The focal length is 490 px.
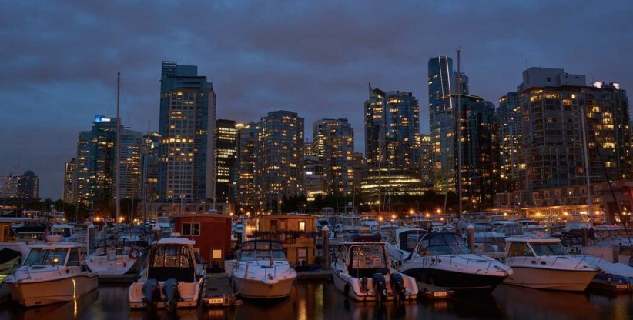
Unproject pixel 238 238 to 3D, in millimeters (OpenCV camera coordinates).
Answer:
(-6410, 6481, 40227)

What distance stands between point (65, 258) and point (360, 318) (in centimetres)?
1144

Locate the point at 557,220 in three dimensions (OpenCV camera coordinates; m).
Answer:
(36.83, 9.23, 74.66)

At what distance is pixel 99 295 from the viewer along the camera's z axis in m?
20.5

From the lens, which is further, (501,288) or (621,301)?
(501,288)

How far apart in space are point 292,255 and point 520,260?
12.4 metres

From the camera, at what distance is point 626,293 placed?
1924 cm

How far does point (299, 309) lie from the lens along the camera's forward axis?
681 inches

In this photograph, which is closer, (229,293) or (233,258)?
(229,293)

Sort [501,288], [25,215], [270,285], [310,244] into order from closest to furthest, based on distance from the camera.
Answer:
[270,285] < [501,288] < [310,244] < [25,215]

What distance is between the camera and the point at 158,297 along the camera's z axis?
1630 cm

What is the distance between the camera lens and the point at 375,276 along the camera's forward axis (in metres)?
18.3

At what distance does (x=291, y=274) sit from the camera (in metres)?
18.5

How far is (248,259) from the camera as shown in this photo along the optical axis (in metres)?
20.3

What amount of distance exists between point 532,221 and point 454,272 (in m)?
40.4

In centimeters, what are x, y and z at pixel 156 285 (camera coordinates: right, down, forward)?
(-534, 418, 1640)

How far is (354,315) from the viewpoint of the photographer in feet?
53.7

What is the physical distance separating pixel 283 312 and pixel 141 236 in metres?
28.5

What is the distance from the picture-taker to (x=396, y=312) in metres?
16.5

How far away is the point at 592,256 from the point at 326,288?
40.9ft

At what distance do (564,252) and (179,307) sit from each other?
15.9 meters

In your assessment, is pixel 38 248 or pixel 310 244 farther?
pixel 310 244

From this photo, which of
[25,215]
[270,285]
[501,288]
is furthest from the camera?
[25,215]
